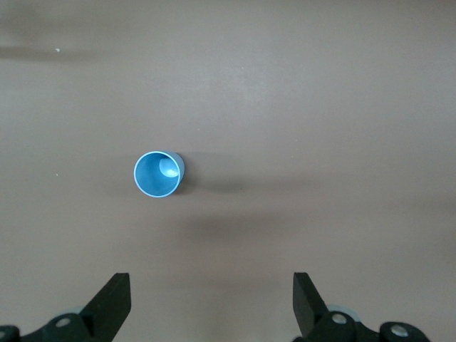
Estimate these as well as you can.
Only counting the approach direction, the blue cup is forward of the fingertip plane by 40.1 centimetres.
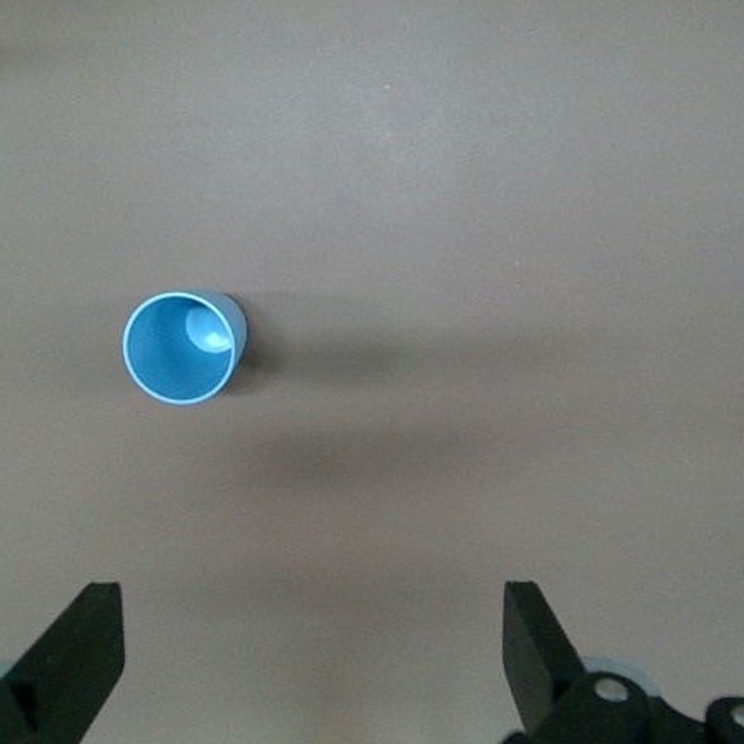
Only counting the approach direction, the blue cup is forward of the fingertip plane by 37.7 centimetres.
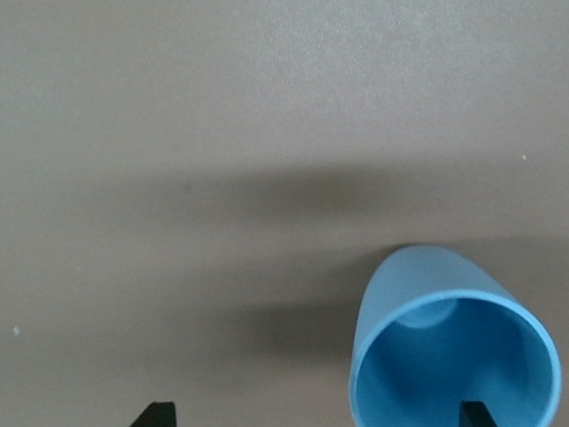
Only counting the approach direction, the blue cup is forward of the fingertip plane by 10.7 centimetres.
